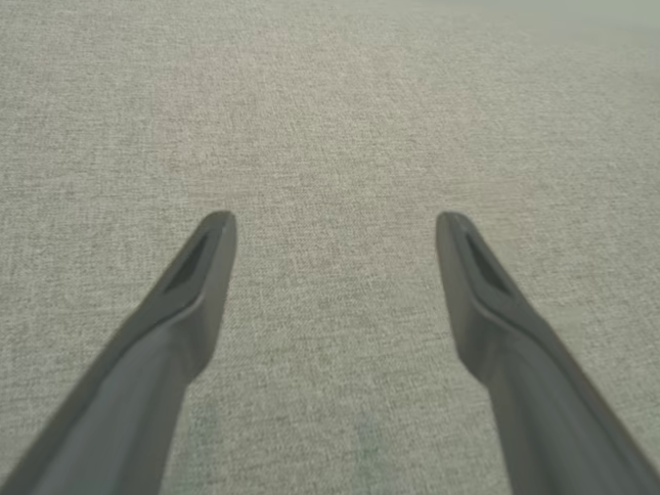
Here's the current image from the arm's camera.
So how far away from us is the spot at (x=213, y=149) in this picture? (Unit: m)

0.208m from the camera.

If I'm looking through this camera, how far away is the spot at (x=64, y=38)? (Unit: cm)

The spot at (x=64, y=38) sits about 24.3cm away.

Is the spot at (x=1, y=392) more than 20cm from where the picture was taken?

No

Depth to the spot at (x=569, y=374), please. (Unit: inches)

The camera is 2.7in from the spot at (x=569, y=374).

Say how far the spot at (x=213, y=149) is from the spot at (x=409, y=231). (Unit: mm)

roughly 89mm

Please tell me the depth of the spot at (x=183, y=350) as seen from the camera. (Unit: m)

0.080m from the camera.

